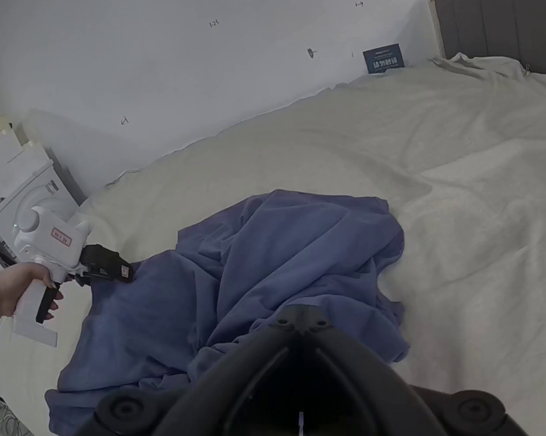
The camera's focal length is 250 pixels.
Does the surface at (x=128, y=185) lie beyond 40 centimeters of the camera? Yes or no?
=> yes
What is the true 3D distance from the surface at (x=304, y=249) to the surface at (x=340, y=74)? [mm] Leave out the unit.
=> 1002
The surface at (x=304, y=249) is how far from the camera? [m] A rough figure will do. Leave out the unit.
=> 0.23
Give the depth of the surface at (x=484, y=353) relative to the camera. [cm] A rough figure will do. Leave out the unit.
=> 13
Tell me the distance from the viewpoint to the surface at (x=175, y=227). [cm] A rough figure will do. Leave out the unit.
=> 48
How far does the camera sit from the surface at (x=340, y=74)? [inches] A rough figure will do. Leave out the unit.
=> 37
